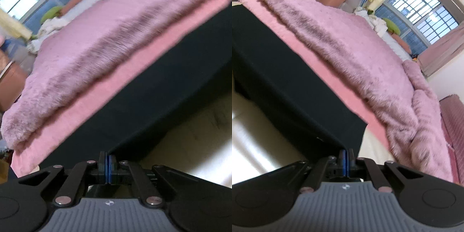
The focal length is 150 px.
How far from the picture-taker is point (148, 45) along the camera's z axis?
44.4 centimetres

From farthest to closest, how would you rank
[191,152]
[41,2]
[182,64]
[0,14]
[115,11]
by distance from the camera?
[41,2], [0,14], [115,11], [182,64], [191,152]

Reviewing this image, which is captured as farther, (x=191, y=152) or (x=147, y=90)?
(x=147, y=90)

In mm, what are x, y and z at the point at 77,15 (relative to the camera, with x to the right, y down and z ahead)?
(-508, -1360, 1703)

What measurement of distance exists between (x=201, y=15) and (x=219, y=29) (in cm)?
14.3

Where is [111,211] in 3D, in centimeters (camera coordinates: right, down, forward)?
(-0.1, 3.8, 5.3)

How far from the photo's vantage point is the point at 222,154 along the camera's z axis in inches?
7.35

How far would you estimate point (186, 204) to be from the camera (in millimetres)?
53

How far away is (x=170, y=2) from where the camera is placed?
407 millimetres

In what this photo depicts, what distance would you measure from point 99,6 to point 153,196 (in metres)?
1.66

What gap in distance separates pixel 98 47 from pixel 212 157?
41.2 cm

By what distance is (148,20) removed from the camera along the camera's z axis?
42.2 cm

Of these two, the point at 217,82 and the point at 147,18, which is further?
the point at 147,18

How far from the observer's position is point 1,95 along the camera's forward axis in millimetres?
1482

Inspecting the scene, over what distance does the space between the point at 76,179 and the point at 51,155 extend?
39.3cm

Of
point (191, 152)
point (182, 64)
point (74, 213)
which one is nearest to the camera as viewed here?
point (74, 213)

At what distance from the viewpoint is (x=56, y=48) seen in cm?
105.4

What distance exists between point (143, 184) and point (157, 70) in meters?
0.33

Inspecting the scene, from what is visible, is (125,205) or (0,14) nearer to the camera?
(125,205)

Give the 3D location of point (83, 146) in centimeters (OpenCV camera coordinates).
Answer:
(-8.0, 7.5, 36.4)

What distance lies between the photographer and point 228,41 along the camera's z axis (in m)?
0.27

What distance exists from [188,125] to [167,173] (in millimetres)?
187

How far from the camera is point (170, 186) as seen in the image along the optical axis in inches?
2.75
